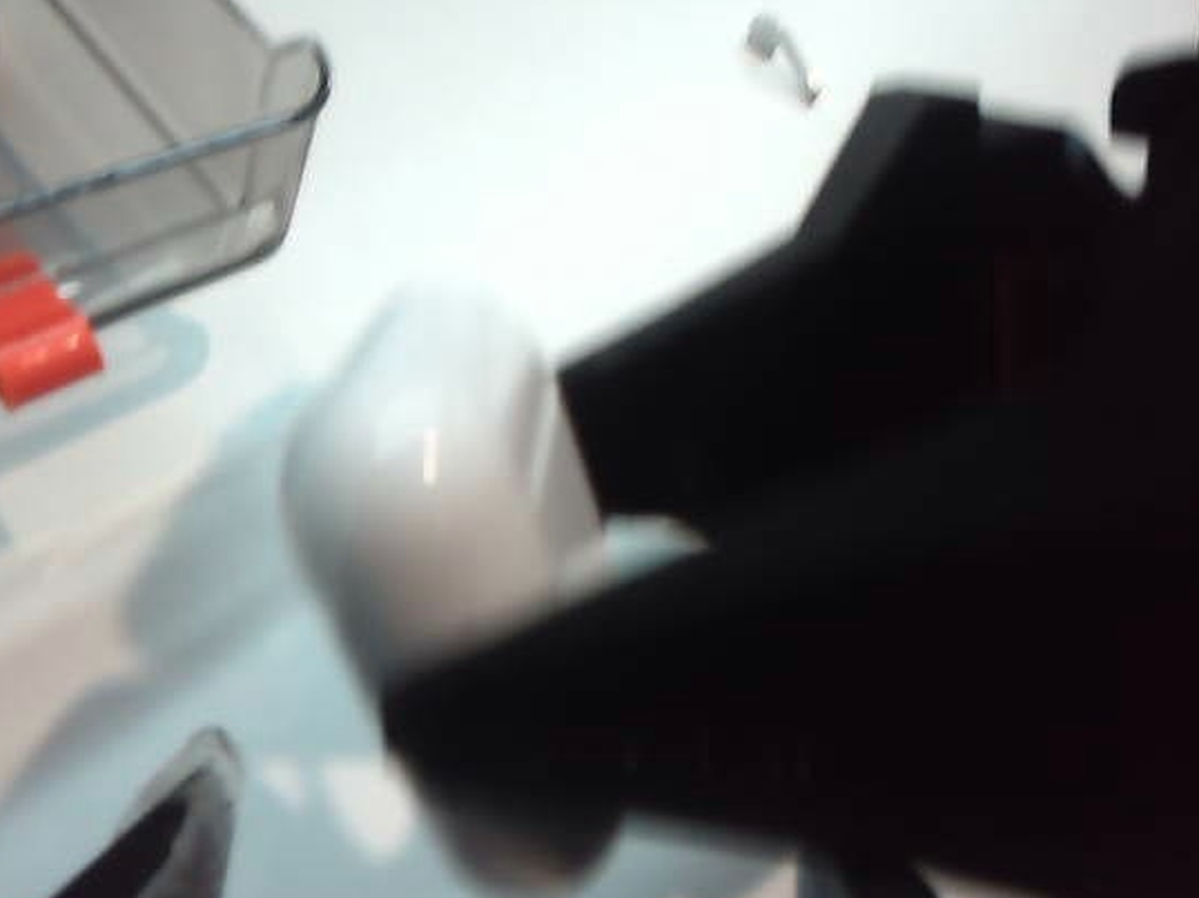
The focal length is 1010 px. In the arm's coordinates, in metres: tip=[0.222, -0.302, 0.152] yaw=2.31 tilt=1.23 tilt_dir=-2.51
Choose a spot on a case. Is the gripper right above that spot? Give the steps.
Case: at (440, 500)
Spot straight below the gripper: (504, 795)
Gap right in the picture ≈ -0.014 m
Gap up in the picture ≈ 0.011 m
Picture right, in the arm's axes = (cos(yaw), sin(yaw)) = (cos(2.31), sin(2.31)) = (-0.674, 0.739)
Picture up, in the arm's axes = (-sin(yaw), cos(yaw)) = (-0.739, -0.674)
Move = gap right × picture right + gap up × picture up = -0.014 × (-0.674, 0.739) + 0.011 × (-0.739, -0.674) = (0.001, -0.018) m
Target = tip + move = (0.222, -0.302) + (0.001, -0.018) = (0.223, -0.320) m
Length of the move = √(0.001² + (-0.018)²) = 0.018 m
Lined up (within 0.02 m)? 0.018 < 0.02, so yes
